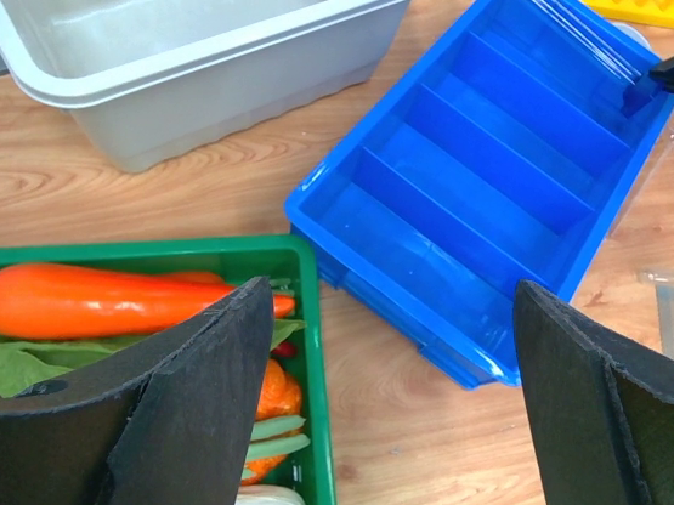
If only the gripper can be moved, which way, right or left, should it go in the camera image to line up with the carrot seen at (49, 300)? left
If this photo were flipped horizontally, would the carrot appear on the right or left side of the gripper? right
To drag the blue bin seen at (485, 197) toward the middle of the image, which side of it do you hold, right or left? left
